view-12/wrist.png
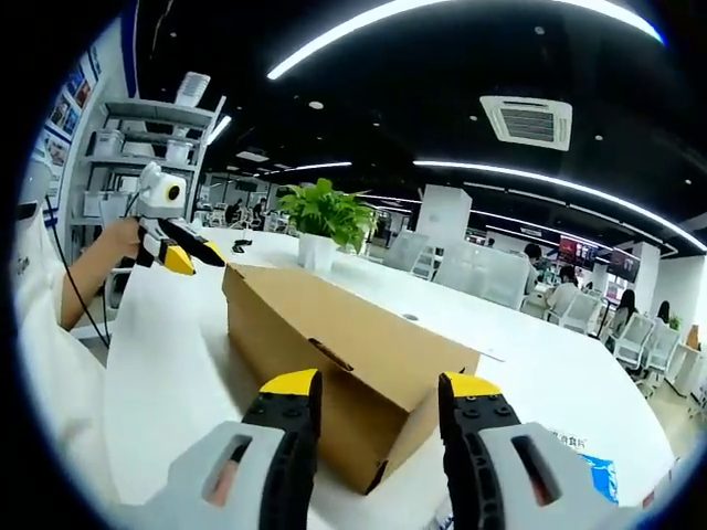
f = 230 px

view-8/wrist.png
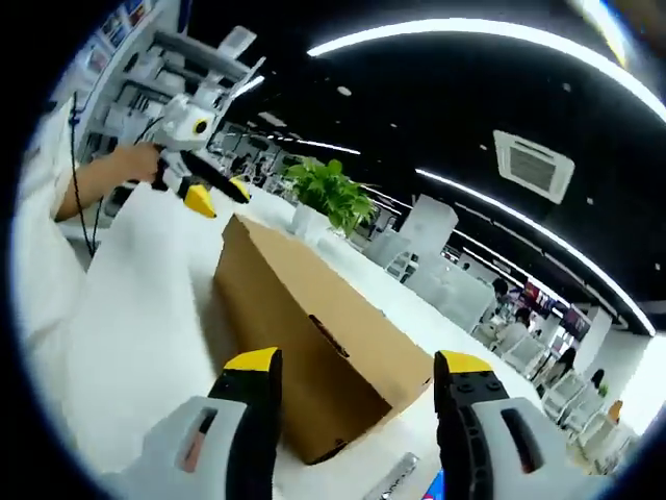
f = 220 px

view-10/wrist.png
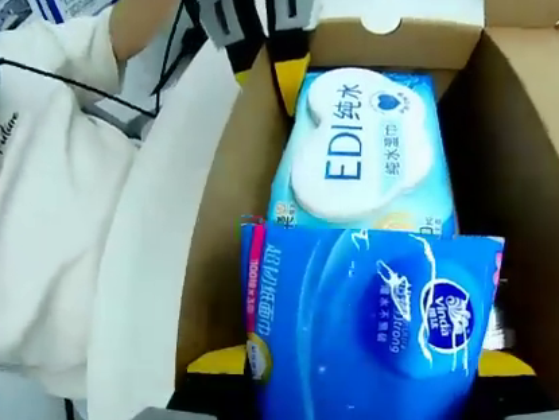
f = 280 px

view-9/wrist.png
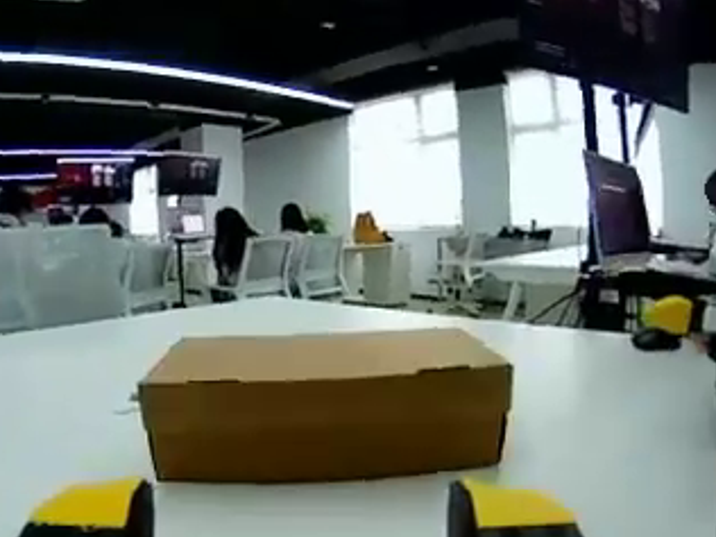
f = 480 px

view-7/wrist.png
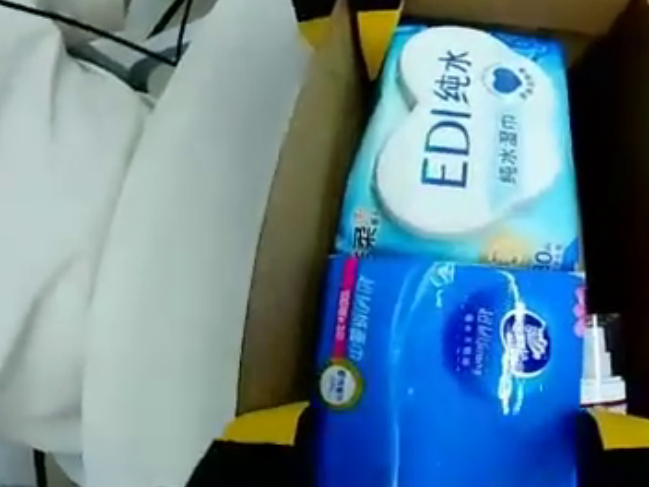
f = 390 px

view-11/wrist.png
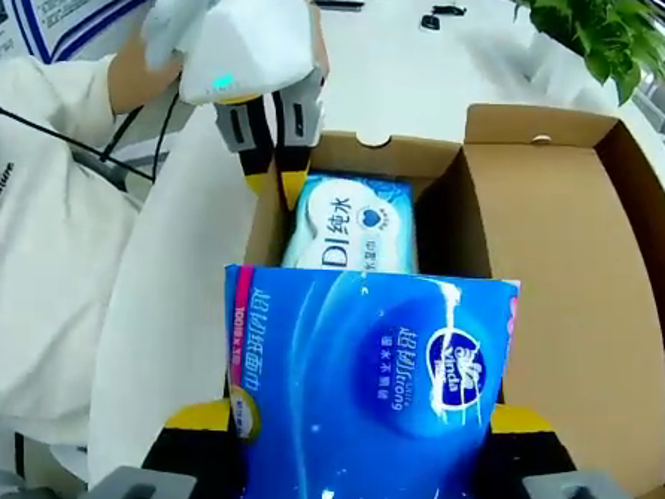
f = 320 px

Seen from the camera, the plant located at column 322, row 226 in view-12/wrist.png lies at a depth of 79 cm.
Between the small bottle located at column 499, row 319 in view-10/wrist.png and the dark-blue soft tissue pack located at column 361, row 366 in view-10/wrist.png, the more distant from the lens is the small bottle.
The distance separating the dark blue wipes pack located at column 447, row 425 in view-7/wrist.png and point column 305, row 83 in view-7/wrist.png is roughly 13 cm.
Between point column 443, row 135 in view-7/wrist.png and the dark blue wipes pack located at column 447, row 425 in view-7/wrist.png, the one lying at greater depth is point column 443, row 135 in view-7/wrist.png.
